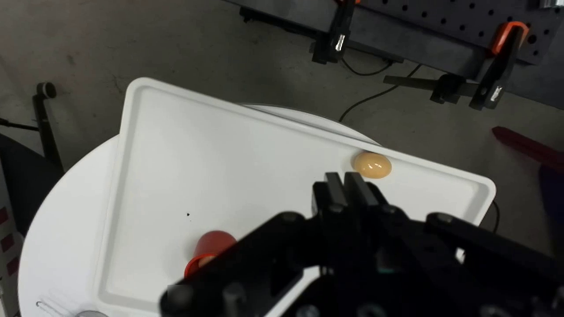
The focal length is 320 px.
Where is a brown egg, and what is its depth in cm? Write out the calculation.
Pixel: (372, 165)
Endpoints: (354, 162), (391, 168)
Apparent size = √((391 - 354)² + (168 - 162)²) = 37 px
True size ≈ 6.4 cm
Distance from the camera = focal length · true size / apparent size = 320 · 6.4 / 37 = 55.4 cm
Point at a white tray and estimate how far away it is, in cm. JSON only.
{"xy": [220, 162], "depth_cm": 58.6}
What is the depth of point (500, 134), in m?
1.384
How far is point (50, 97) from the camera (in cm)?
134.8
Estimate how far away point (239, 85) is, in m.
1.358
